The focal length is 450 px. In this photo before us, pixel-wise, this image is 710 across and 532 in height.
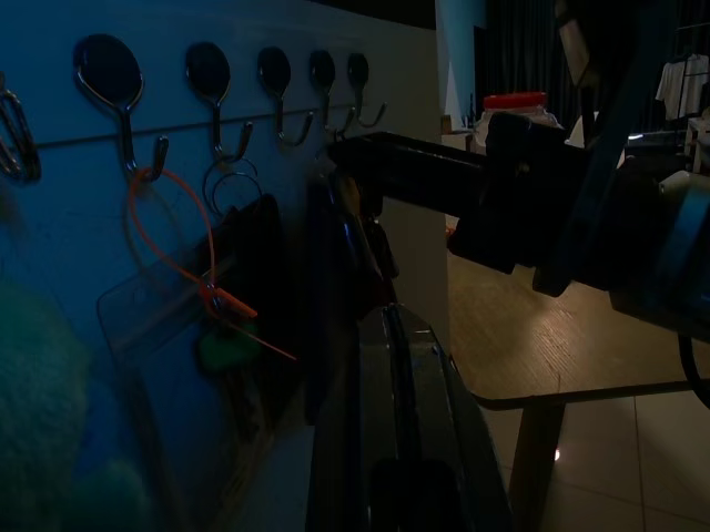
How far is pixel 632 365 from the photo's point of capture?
0.449 metres

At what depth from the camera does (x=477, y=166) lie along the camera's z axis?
0.571 feet

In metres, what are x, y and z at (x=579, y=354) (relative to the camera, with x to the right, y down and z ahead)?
(0.242, 0.092, 0.475)

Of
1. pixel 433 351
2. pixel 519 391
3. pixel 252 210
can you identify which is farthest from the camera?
pixel 519 391

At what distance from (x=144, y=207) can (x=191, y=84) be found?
4.3cm

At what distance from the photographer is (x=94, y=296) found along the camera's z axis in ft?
0.379

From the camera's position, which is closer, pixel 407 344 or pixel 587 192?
pixel 407 344

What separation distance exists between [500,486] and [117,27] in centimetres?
13.4

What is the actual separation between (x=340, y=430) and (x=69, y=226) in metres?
0.083

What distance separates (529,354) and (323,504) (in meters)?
0.464

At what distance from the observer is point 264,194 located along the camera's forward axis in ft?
0.589

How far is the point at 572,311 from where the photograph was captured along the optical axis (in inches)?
22.13

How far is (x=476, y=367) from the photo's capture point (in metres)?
0.467

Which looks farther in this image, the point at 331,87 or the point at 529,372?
the point at 529,372

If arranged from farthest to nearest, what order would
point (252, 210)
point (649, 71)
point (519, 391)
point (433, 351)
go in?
point (519, 391), point (252, 210), point (649, 71), point (433, 351)

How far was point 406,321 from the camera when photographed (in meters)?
0.100

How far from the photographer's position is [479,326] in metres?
0.544

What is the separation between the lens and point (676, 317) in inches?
5.90

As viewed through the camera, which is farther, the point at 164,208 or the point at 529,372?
the point at 529,372

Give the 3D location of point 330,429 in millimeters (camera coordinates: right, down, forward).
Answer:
(-4, 28, 76)

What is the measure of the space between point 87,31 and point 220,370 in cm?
11.1

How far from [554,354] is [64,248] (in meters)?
0.479

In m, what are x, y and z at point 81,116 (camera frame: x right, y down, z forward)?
(-0.066, -0.037, 0.106)
